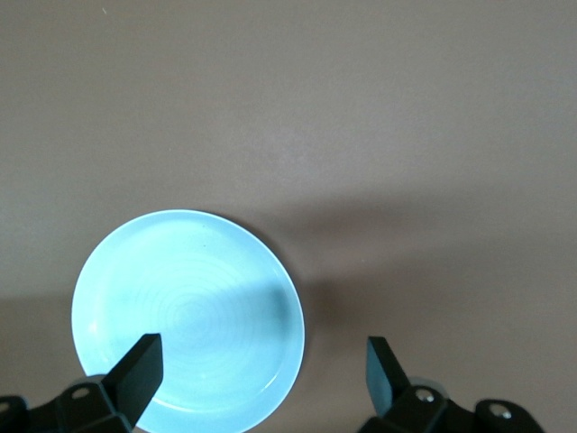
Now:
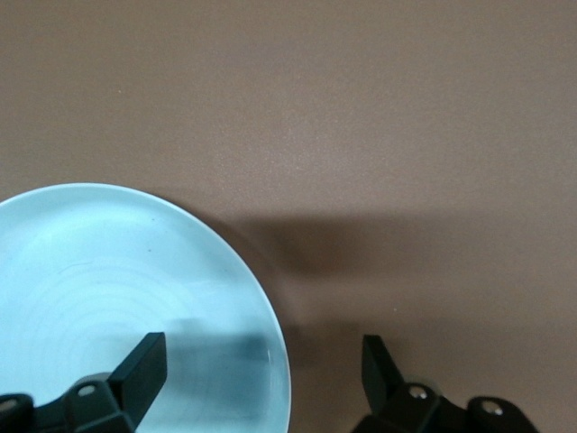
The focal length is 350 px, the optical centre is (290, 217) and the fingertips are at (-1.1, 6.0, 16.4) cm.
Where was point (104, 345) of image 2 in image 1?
[186, 308]
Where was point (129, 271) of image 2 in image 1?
[194, 260]
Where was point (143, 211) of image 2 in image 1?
[196, 222]
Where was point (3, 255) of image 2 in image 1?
[114, 265]
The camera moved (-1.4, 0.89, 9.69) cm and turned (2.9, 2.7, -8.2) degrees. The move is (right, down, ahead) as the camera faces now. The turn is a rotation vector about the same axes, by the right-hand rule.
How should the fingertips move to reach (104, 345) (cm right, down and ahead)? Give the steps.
In image 1: (186, 308)
Lens distortion: small
Without the rotation = (186, 308) rotated by (-2.9, -2.7, 8.2) degrees = (153, 311)
Parallax in x = 153 - 104 = 49 px
Pixels from centre = 153 - 290 = -137 px
Depth = (focal length * move right - pixels from centre * move ahead) / parallax = (350 * (-1.4) - (-137) * 9.69) / 49 = (-490 - (-1327.53)) / 49 = 837.53 / 49 = 17.1 cm
Right of the camera = (x - centre x) * depth / focal length = (104 - 290) * 17.1 / 350 = -9.1 cm
Down from the camera = (y - centre y) * depth / focal length = (345 - 217) * 17.1 / 350 = 6.3 cm
Offset = (right, down, depth) - fingertips = (-9.1, 6.3, 17.1) - (-1.1, 6.0, 16.4) = (-8.0, 0.3, 0.7) cm
Is that point where the fingertips would close? no
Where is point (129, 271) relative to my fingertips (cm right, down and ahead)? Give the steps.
In image 1: (194, 260)
Lens distortion: small
Without the rotation = (194, 260) rotated by (-2.9, -2.7, 8.2) degrees = (169, 263)
Parallax in x = 169 - 129 = 40 px
Pixels from centre = 169 - 290 = -121 px
Depth = (focal length * move right - pixels from centre * move ahead) / parallax = (350 * (-1.4) - (-121) * 9.69) / 40 = (-490 - (-1172.49)) / 40 = 682.49 / 40 = 17.1 cm
Right of the camera = (x - centre x) * depth / focal length = (129 - 290) * 17.1 / 350 = -7.9 cm
Down from the camera = (y - centre y) * depth / focal length = (271 - 217) * 17.1 / 350 = 2.6 cm
Offset = (right, down, depth) - fingertips = (-7.9, 2.6, 17.1) - (-1.1, 6.0, 16.4) = (-6.8, -3.4, 0.7) cm
Is that point where the fingertips would close? no
